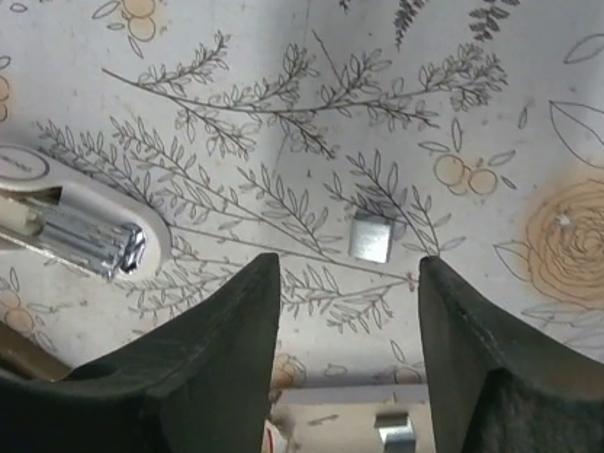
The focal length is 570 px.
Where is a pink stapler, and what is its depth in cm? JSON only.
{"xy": [2, 196], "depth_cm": 17.4}
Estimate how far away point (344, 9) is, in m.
0.16
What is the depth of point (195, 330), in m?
0.09
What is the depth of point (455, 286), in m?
0.12
